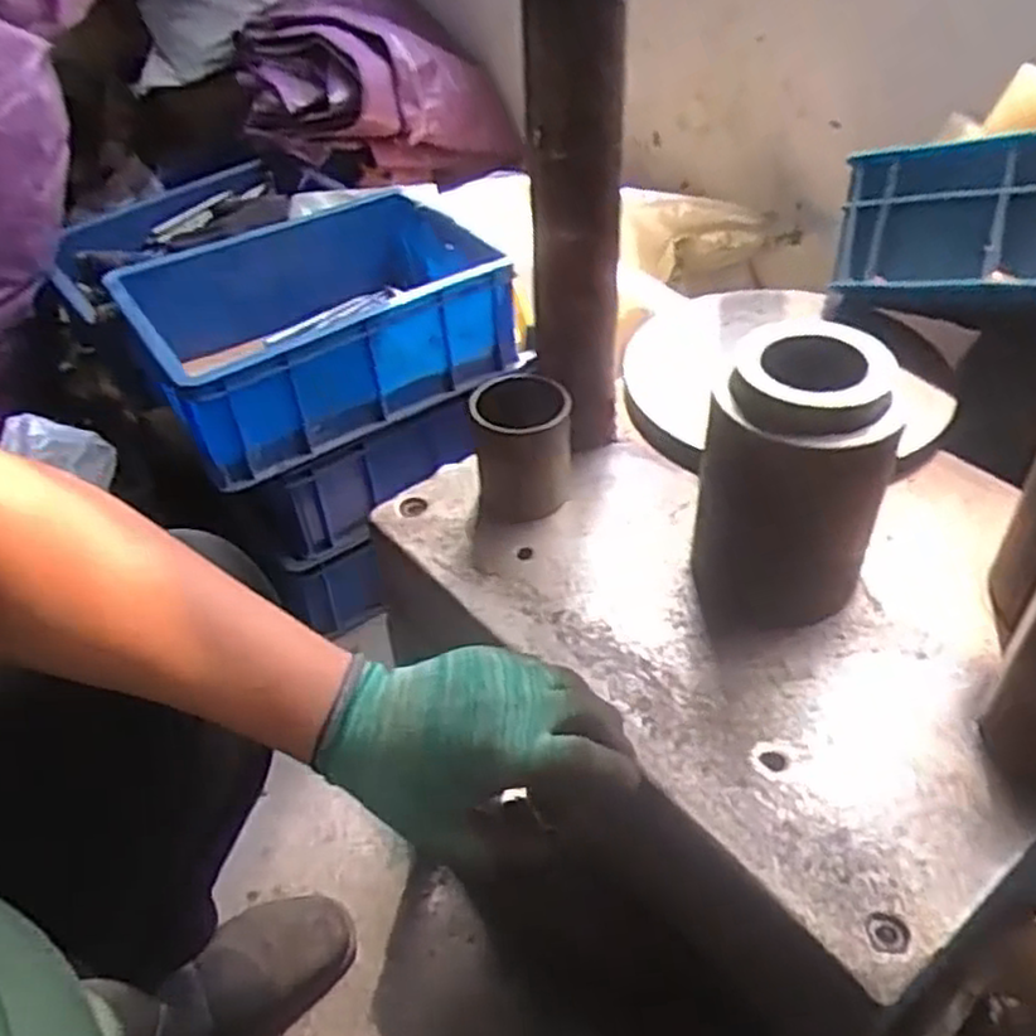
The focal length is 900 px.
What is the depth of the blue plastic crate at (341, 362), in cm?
107.2
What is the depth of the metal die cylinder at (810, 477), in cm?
56.9
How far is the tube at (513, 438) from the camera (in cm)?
67.0
